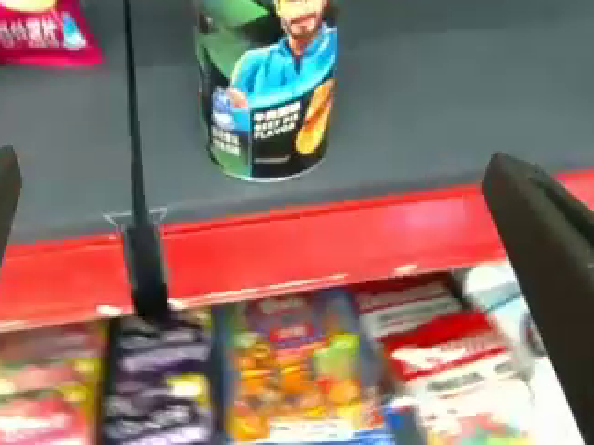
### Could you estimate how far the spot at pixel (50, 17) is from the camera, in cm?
Somewhere near 35.0 cm.

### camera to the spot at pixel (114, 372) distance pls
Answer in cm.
Depth: 65.0 cm.

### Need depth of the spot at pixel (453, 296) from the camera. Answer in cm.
Around 72.8 cm.

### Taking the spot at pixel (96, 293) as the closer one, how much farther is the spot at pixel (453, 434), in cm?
35.8 cm.

